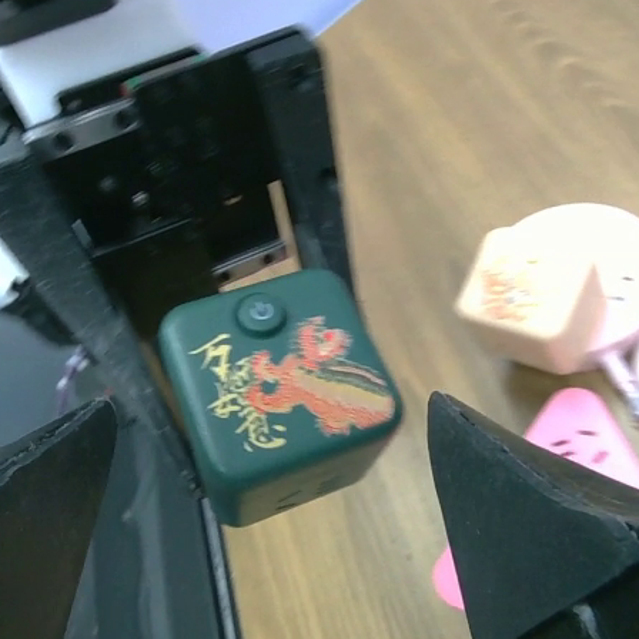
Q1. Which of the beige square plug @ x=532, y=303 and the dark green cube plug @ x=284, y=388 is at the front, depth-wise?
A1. The dark green cube plug is closer.

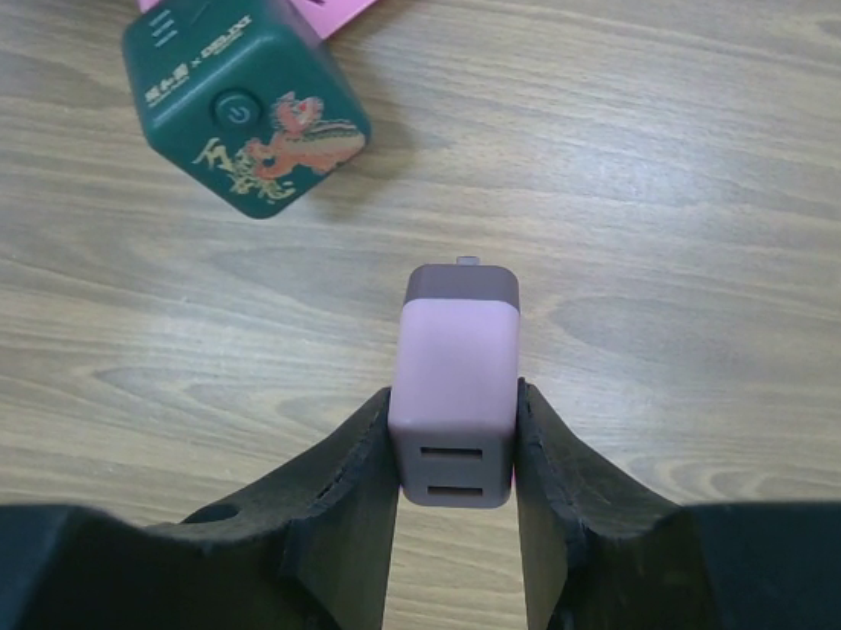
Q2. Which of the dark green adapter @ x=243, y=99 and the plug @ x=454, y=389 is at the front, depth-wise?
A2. The plug is closer.

